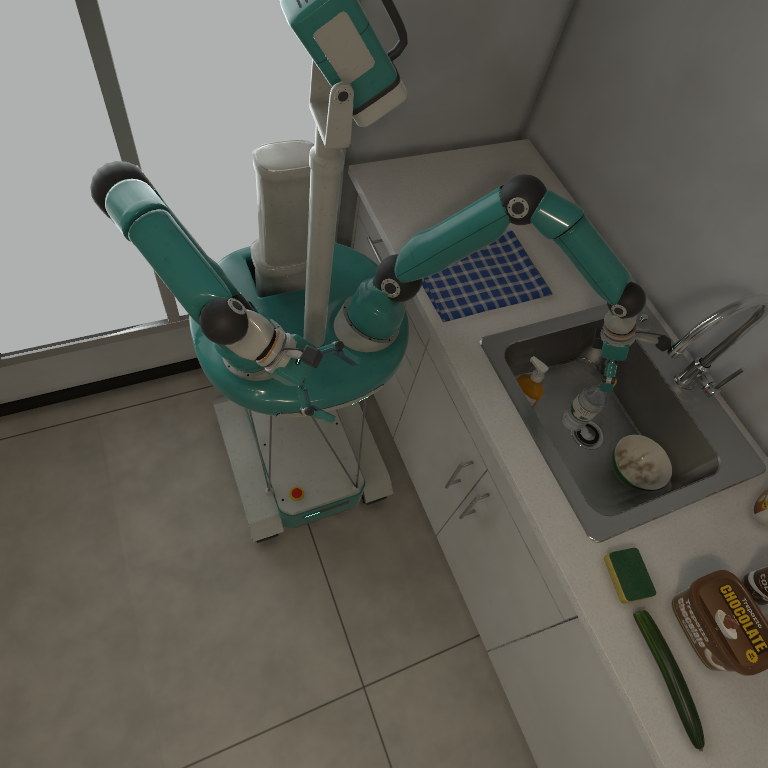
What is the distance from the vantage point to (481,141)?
1849mm

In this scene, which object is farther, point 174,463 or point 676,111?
point 174,463

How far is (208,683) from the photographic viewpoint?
174.7cm

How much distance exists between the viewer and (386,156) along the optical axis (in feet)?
5.742

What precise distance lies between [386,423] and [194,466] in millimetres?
739

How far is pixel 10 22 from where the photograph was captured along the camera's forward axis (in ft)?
3.624

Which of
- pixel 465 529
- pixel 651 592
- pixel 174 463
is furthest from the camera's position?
pixel 174 463

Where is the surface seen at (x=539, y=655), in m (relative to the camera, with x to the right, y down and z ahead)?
(0.386, 0.674, 1.431)

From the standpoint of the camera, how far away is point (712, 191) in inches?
51.78

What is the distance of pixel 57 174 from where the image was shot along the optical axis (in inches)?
54.93

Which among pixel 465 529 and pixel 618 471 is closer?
pixel 618 471

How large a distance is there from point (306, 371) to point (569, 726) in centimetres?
111.5

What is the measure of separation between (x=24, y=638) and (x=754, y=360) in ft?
7.037

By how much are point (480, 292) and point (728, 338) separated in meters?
0.573

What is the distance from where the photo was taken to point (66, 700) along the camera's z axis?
65.93 inches

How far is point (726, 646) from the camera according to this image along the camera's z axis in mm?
1025

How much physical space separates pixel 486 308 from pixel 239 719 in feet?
4.581

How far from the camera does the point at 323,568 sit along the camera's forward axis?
1.969 metres

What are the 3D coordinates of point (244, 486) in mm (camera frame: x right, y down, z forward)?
(-464, 341, 1917)

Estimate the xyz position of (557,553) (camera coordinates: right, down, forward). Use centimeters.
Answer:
(35.0, 34.2, 116.3)

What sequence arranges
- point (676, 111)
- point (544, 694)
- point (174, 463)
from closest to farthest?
point (676, 111)
point (544, 694)
point (174, 463)

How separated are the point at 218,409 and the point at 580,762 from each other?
149.2 cm

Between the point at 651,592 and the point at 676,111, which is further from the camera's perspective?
the point at 676,111
